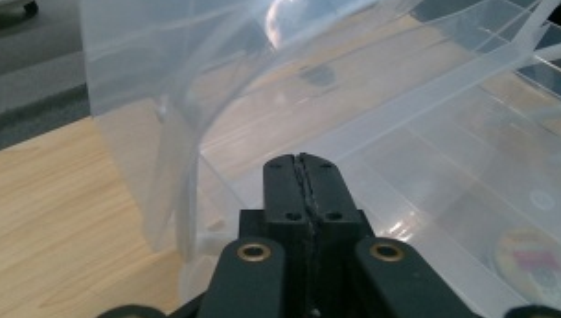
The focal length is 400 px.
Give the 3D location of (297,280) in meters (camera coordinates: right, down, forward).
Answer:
(0.003, 0.025, 0.082)

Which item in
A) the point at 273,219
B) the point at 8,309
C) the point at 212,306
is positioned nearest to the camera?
the point at 212,306

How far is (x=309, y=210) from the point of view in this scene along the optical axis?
8.8 cm

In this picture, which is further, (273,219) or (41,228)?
(41,228)

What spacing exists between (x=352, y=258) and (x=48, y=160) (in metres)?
0.392

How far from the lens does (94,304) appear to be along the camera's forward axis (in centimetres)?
29.5

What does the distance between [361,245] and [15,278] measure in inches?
12.84

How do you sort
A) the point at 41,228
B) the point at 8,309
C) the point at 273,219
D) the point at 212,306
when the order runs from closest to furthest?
1. the point at 212,306
2. the point at 273,219
3. the point at 8,309
4. the point at 41,228

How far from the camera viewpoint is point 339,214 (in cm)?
8.5

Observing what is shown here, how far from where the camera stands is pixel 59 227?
33.5 centimetres

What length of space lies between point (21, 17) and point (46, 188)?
62.77 inches

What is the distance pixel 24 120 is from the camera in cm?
120.4

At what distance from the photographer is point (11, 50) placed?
1.422 meters

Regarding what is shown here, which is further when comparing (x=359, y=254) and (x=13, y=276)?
(x=13, y=276)

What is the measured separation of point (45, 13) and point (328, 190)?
75.38 inches

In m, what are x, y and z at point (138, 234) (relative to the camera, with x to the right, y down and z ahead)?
(-0.124, 0.066, 0.340)

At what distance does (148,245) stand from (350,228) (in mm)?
289

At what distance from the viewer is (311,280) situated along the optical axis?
0.272 feet

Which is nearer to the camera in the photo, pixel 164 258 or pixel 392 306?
pixel 392 306

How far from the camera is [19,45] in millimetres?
1450

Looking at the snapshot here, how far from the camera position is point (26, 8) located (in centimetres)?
159.4

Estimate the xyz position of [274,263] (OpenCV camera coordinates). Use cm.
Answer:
(-0.1, 1.8, 7.0)

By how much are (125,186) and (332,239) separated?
33.1 cm
